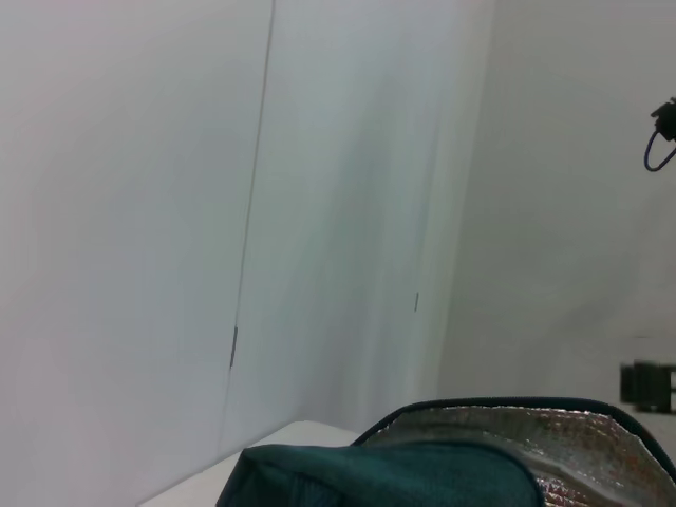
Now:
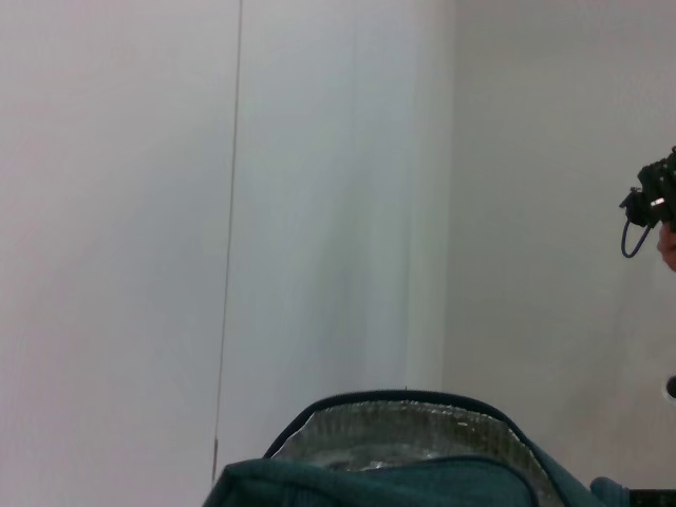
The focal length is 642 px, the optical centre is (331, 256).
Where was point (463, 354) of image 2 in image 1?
[475, 267]
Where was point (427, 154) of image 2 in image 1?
[465, 54]
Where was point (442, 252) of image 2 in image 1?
[466, 162]
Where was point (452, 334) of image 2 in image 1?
[466, 246]
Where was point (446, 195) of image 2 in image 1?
[478, 101]
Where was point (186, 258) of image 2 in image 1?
[213, 138]
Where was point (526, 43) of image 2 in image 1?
out of view
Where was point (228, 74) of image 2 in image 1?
out of view
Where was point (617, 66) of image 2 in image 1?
out of view
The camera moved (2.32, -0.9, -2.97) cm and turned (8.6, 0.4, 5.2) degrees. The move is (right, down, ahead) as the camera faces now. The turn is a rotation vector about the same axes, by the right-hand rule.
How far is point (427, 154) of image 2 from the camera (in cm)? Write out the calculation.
Same point in image 1: (465, 54)
Lens distortion: small
Corrected for the turn = (465, 54) rotated by (-8.6, -0.4, -5.2) degrees = (442, 145)
Parallax in x = 442 − 427 = 15 px
Pixels from centre = 442 − 331 = 111 px
Depth = (focal length × move right − pixels from centre × move ahead) ÷ parallax = (642 × 2.32 − 111 × (-2.97)) ÷ 15 = (1489.44 − (-329.67)) ÷ 15 = 1819.11 ÷ 15 = 121.3 cm
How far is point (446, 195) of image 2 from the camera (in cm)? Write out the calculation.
Same point in image 1: (478, 101)
Lens distortion: small
Corrected for the turn = (478, 101) rotated by (-8.6, -0.4, -5.2) degrees = (460, 188)
Parallax in x = 460 − 446 = 14 px
Pixels from centre = 460 − 331 = 129 px
Depth = (focal length × move right − pixels from centre × move ahead) ÷ parallax = (642 × 2.32 − 129 × (-2.97)) ÷ 14 = (1489.44 − (-383.13)) ÷ 14 = 1872.57 ÷ 14 = 133.8 cm
